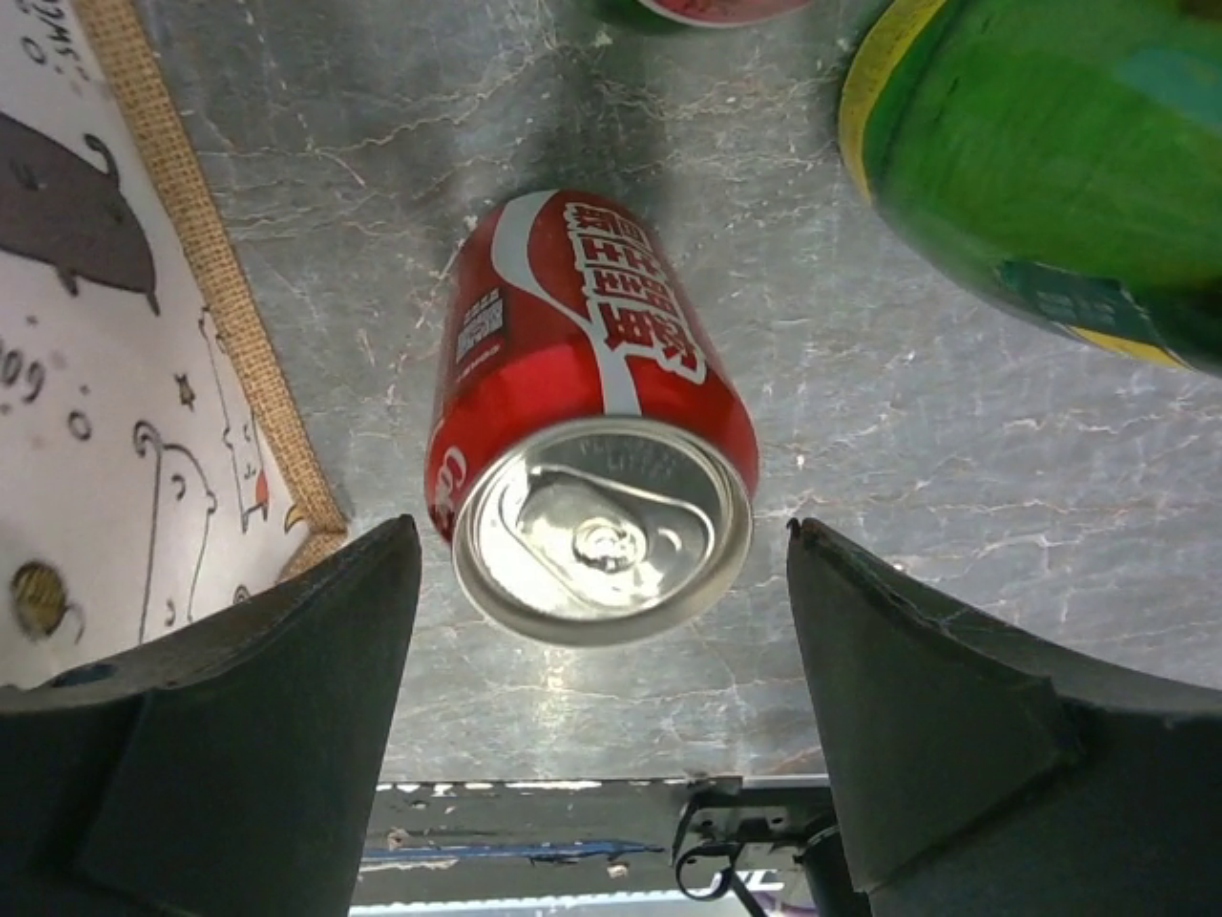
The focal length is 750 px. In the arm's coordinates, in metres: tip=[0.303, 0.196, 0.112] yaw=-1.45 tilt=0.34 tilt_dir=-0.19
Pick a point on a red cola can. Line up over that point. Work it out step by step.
Red cola can: pixel (592, 472)
Where the gripper would land: (601, 545)
Gap right in the picture ≈ -0.003 m
Gap up in the picture ≈ 0.026 m
Picture right, in the arm's axes = (cos(yaw), sin(yaw)) = (cos(-1.45), sin(-1.45)) = (0.121, -0.993)
Picture up, in the arm's axes = (-sin(yaw), cos(yaw)) = (0.993, 0.121)
Move = gap right · picture right + gap up · picture up = -0.003 · (0.121, -0.993) + 0.026 · (0.993, 0.121) = (0.025, 0.006) m
Goal = tip + move = (0.303, 0.196) + (0.025, 0.006) = (0.328, 0.202) m
Length of the move = √(0.025² + 0.006²) = 0.026 m
Lined up to begin with (within 0.02 m)? 0.026 ≥ 0.02, so no
